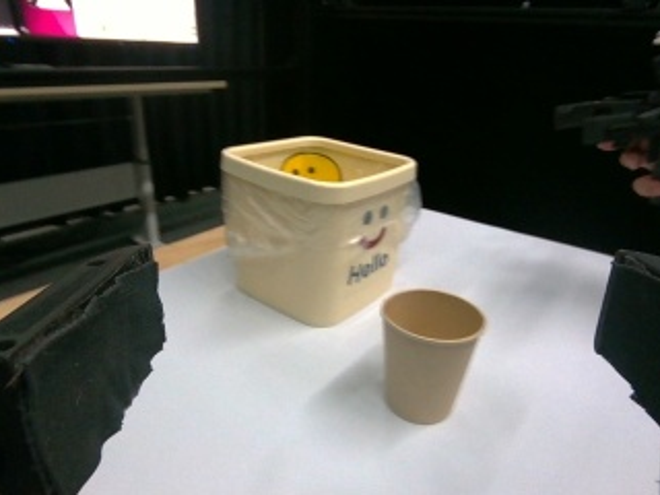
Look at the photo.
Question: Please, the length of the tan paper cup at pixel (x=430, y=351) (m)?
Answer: I'd say 0.100 meters.

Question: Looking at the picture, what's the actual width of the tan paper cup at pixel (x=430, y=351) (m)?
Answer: 0.060 meters

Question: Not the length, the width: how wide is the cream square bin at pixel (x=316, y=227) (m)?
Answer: Looks like 0.196 meters.

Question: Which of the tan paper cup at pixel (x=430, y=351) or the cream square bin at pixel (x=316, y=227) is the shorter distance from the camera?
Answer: Looks like the tan paper cup.

